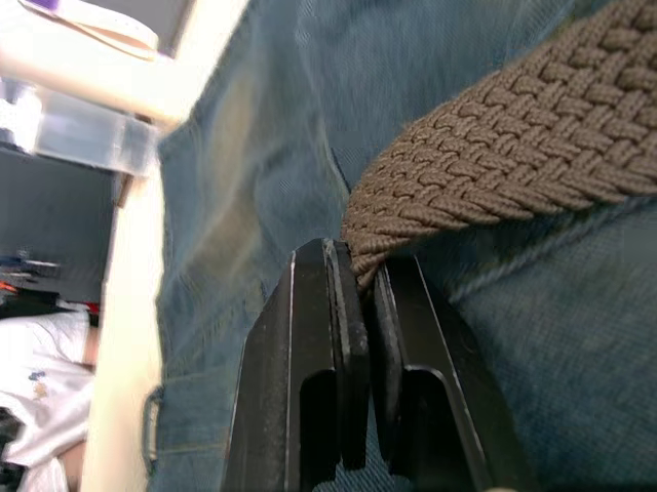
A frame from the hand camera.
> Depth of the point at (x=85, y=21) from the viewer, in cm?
39.7 cm
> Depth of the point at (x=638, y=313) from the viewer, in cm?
6.3 cm
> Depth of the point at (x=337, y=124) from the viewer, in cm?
13.7 cm
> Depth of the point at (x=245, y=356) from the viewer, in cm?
6.4 cm
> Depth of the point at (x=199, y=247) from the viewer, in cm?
25.0 cm
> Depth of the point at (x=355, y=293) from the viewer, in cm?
6.8 cm
